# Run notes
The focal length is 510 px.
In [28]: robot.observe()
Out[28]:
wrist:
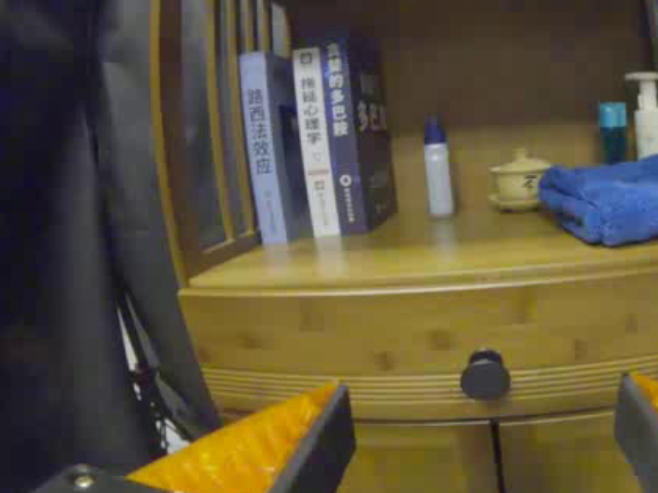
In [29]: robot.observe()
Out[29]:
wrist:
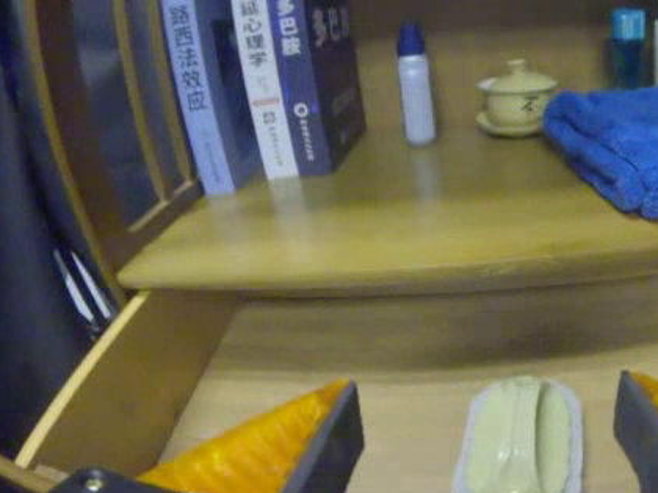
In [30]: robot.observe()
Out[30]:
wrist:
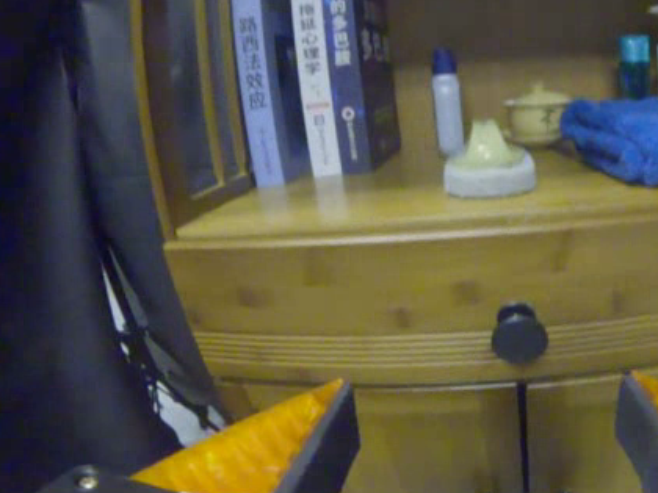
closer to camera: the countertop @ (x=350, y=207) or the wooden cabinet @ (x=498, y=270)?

the wooden cabinet

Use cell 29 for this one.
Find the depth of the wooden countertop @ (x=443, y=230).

339 mm

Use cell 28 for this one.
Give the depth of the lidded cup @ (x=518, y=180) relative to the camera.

577 mm

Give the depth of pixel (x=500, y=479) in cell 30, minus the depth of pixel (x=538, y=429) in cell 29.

161 mm

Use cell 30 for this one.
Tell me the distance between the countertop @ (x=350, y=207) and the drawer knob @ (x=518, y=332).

177 mm

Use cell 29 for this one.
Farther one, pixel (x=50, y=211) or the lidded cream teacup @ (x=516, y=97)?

pixel (x=50, y=211)

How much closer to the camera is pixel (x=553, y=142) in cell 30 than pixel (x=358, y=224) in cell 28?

92 mm

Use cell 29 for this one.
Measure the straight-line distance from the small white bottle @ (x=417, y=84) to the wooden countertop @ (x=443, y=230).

224 mm

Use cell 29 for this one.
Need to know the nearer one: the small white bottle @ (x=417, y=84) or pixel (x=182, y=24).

pixel (x=182, y=24)

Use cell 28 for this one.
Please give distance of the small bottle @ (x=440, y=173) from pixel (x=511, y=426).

366 mm

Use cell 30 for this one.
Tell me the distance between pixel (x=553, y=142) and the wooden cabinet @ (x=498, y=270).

273 mm

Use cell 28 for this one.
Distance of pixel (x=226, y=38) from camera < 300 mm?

no

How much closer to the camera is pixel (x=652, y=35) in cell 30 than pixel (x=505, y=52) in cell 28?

124 mm

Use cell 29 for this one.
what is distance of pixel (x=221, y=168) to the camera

483 mm

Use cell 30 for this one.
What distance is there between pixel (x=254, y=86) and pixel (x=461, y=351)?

363 mm

